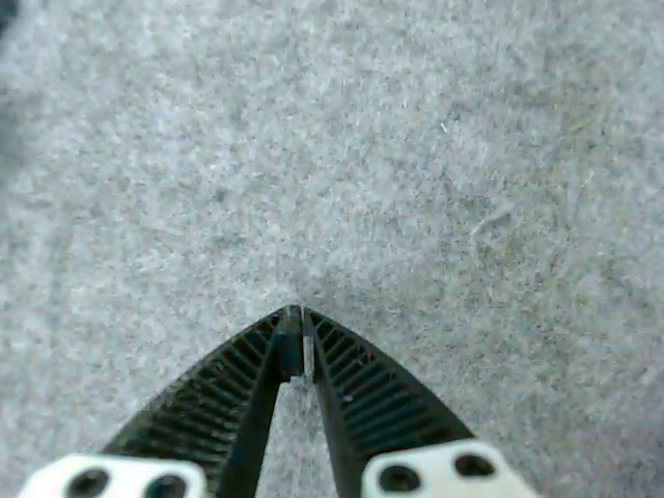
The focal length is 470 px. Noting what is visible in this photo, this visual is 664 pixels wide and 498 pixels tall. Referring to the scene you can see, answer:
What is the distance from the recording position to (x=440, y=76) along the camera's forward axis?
0.458 ft

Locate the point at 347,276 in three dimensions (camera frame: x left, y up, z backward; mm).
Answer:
(-8, -10, -141)

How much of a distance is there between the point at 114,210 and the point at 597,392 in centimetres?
15.3

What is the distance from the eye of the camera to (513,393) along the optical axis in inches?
5.59

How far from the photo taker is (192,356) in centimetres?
14.0

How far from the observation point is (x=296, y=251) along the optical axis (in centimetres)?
14.0

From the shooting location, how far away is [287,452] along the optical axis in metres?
0.142

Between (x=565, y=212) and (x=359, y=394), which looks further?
(x=565, y=212)

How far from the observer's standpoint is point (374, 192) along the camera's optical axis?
14.0 centimetres

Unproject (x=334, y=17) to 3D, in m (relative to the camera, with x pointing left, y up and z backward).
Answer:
(-0.005, 0.066, -0.139)

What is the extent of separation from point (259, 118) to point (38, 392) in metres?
0.103

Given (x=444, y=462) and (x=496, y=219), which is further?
(x=496, y=219)

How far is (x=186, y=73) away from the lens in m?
0.139

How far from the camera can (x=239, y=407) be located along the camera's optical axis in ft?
0.299

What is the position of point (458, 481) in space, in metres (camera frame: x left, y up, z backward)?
(-0.021, -0.036, -0.071)

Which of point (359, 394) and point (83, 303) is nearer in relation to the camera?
point (359, 394)

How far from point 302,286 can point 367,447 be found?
2.56 inches

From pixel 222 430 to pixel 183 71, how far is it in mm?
102

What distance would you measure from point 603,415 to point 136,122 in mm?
164

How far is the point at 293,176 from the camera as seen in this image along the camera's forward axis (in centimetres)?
14.0

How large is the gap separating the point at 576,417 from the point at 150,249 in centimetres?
13.6
